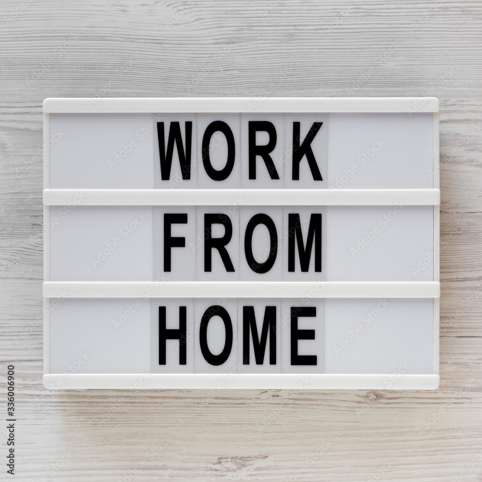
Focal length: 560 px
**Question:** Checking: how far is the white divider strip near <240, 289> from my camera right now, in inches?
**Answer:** Roughly 16.7 in from the viewpoint.

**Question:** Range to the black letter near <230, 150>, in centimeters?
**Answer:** About 42.3 cm.

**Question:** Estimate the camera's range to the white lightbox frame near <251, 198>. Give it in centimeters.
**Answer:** Estimated at 42.0 cm.

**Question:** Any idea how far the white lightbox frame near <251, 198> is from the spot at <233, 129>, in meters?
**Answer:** 0.055 m

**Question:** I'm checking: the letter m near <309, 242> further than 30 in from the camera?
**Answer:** No

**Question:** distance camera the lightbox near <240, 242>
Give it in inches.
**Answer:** Depth: 16.7 in.

